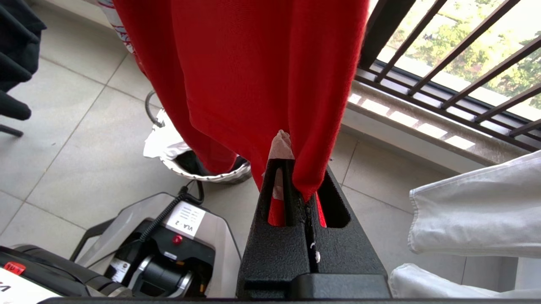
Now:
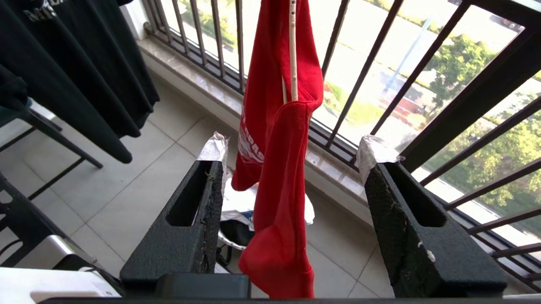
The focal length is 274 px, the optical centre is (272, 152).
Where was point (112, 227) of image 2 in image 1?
[59, 198]
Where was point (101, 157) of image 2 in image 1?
[16, 123]
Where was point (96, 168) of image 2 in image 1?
[16, 137]
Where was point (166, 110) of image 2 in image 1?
[80, 49]
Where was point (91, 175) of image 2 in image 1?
[11, 147]
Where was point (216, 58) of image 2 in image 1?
out of view
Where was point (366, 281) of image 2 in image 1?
[350, 183]
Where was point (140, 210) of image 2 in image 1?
[86, 172]
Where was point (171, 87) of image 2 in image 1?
[79, 20]
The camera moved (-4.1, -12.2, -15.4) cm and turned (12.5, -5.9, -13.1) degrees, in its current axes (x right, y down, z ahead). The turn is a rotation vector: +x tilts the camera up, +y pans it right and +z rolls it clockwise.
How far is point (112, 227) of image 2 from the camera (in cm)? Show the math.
Match in image 1: (59, 198)
Lens distortion: small
Without the rotation = (59, 198) rotated by (-12.5, 5.9, 13.1) degrees = (82, 210)
Disparity in x = 82 − 112 = -30 px
Pixels from centre = 82 − 272 = -190 px
Depth = (focal length × move right − pixels from centre × move ahead) ÷ disparity = (274 × (-4.1) − (-190) × (-15.4)) ÷ (-30) = (-1123.4 − 2926) ÷ (-30) = -4049.4 ÷ (-30) = 135.0 cm
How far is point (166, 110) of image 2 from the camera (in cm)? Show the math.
Match in image 1: (80, 49)
Lens distortion: small
Without the rotation = (80, 49) rotated by (-12.5, 5.9, 13.1) degrees = (148, 84)
Disparity in y = 84 − 110 = -26 px
Pixels from centre = 84 − 152 = -68 px
Depth = (focal length × move down − pixels from centre × move ahead) ÷ disparity = (274 × (-12.2) − (-68) × (-15.4)) ÷ (-26) = (-3342.8 − 1047.2) ÷ (-26) = -4390 ÷ (-26) = 168.8 cm
